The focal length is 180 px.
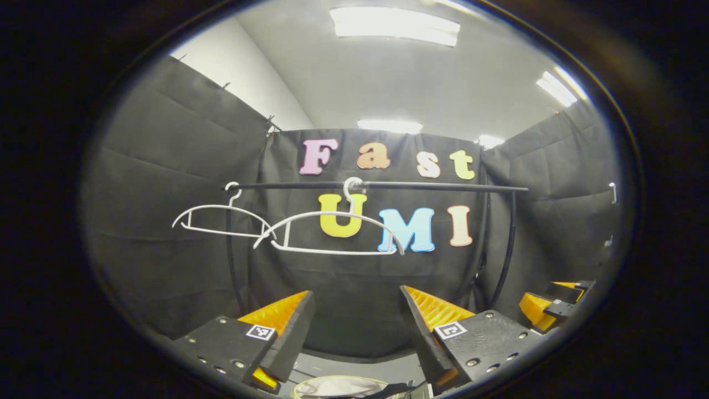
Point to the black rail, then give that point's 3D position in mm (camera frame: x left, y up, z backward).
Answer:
(388,185), at (-85, 44, -429)

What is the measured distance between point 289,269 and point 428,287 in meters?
0.935

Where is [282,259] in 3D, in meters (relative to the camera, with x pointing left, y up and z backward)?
(0.473, -0.431, -1.045)

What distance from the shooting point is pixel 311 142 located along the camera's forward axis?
1416mm

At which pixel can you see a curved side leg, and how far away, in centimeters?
[230,260], 53.2 centimeters

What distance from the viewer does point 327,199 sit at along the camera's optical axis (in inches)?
47.50

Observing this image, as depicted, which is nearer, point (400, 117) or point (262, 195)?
point (262, 195)

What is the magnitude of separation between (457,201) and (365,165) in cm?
72.5

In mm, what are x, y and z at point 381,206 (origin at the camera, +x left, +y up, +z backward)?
(-180, -35, -1136)

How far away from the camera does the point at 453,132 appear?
2.922 meters

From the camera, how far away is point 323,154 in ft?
4.484

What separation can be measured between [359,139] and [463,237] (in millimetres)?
1146

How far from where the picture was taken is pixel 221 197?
96.0 centimetres

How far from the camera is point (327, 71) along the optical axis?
1.995m

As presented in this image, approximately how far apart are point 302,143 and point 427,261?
1.456 meters

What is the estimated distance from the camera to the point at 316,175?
1344mm

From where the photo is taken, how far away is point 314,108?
115.99 inches

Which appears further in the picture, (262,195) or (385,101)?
(385,101)
